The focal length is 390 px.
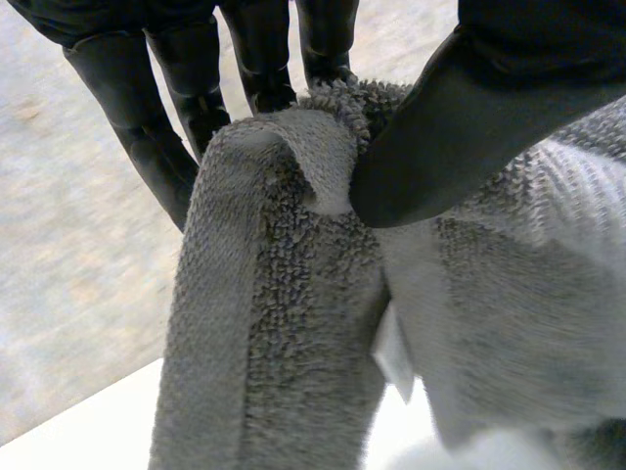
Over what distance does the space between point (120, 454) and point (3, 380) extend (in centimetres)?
28.6

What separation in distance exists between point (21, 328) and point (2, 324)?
0.023 metres

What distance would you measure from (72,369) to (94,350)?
0.132ft

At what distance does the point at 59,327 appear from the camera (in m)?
0.567

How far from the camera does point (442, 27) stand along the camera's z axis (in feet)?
2.506

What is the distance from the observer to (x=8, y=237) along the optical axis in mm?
534

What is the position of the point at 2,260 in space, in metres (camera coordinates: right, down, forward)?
(-0.438, 0.032, 0.535)

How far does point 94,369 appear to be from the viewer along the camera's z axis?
23.20 inches

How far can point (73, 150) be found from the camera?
552 millimetres

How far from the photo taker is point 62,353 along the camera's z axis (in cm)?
57.1

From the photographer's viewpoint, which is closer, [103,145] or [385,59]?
[103,145]

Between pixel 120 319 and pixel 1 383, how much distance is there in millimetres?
175

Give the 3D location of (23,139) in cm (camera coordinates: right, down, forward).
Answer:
(-40.4, -13.8, 53.0)

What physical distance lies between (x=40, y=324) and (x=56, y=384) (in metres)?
0.095

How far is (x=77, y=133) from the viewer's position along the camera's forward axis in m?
0.553

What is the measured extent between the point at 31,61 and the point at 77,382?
0.469 meters

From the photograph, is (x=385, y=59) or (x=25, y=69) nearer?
(x=25, y=69)

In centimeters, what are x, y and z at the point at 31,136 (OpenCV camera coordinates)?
(-39.5, -14.2, 53.3)

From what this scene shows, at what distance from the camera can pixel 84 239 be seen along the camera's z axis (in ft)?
1.865

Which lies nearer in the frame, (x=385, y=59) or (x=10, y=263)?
(x=10, y=263)

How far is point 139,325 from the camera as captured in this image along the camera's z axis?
607 millimetres
